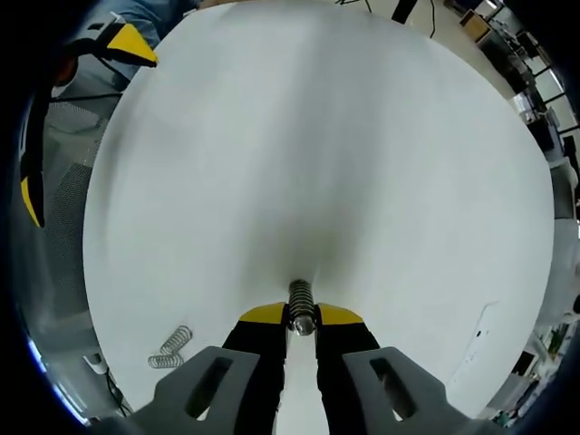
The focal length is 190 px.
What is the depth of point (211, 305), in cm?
13.8
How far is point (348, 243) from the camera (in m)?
0.14
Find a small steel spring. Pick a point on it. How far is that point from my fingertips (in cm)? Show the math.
Where the fingertips would meet: pixel (303, 309), depth ≈ 12.5 cm
Small steel spring: pixel (301, 304), depth ≈ 10.7 cm
Forward = object depth − fingertip depth = 10.7 − 12.5 = -1.8 cm
Right of the fingertips ≈ -0.2 cm
Down from the fingertips ≈ -1.3 cm
Straight-line distance = √(forward² + right² + down²) = √((-1.8)² + (-0.2)² + (-1.3)²) = 2.2 cm
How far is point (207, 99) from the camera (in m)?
0.14
